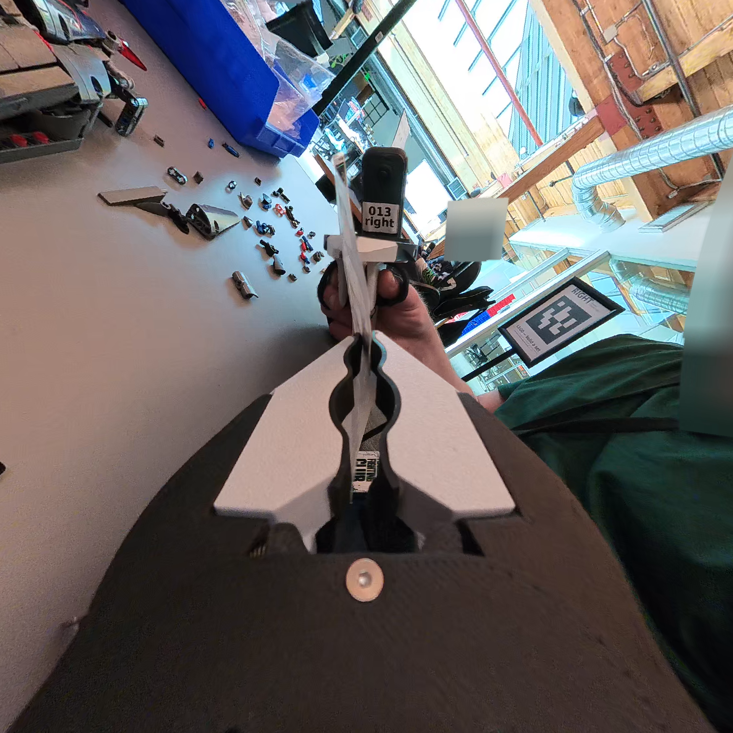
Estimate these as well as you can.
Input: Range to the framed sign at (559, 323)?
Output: 1.044 m
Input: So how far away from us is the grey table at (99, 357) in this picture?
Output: 0.143 m
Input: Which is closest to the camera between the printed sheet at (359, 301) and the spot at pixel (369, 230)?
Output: the printed sheet at (359, 301)
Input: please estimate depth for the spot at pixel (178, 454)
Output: 0.147 m
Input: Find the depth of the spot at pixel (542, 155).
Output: 4.343 m
